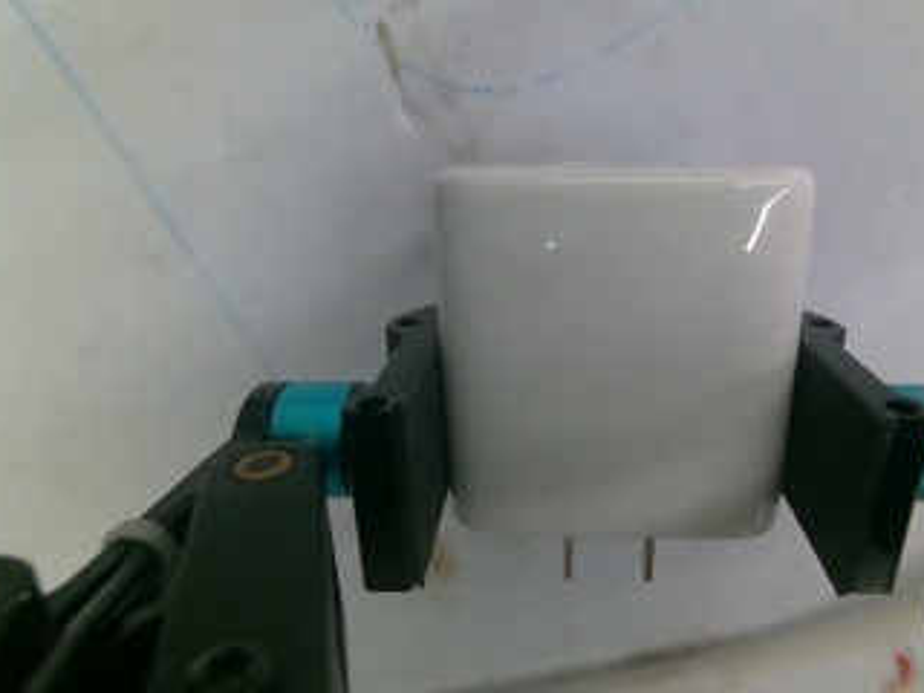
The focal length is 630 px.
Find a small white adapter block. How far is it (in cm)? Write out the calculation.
Position in the image: (625, 269)
Endpoints: (443, 352), (795, 352)
Apparent size = 795 - 443 = 352 px
True size ≈ 4.8 cm
Depth = focal length × true size / apparent size = 630 × 4.8 / 352 = 8.6 cm
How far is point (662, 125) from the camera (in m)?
0.114
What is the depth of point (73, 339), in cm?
13.4
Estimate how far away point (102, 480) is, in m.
0.144
